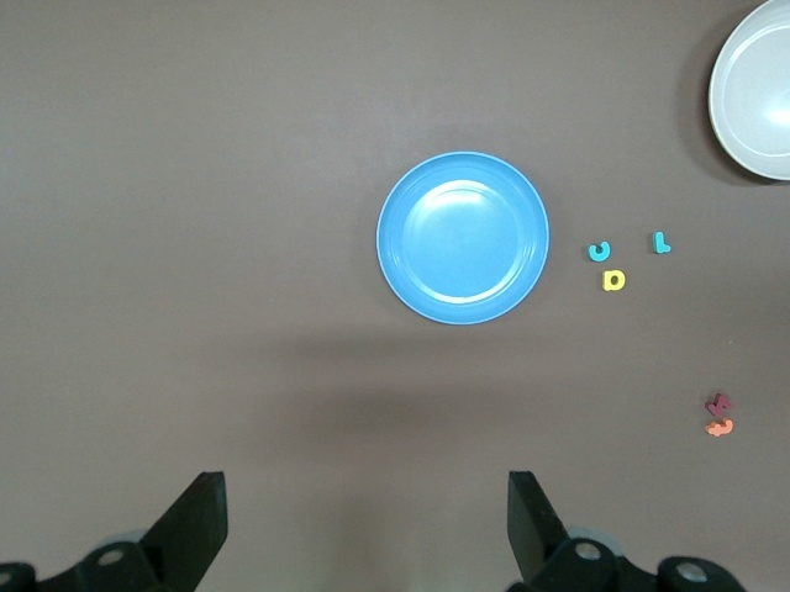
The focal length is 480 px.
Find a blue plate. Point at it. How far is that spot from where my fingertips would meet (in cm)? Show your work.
Where the fingertips would meet: at (368, 482), depth ≈ 16.4 cm
Blue plate: at (462, 237), depth ≈ 56.6 cm
Forward = object depth - fingertip depth = 56.6 - 16.4 = 40.2 cm
Right of the fingertips ≈ 8.5 cm
Down from the fingertips ≈ -13.8 cm
Distance = √(forward² + right² + down²) = √(40.2² + 8.5² + (-13.8)²) = 43.3 cm
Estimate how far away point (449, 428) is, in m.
0.60
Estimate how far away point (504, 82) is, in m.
0.54
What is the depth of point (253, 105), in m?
0.55
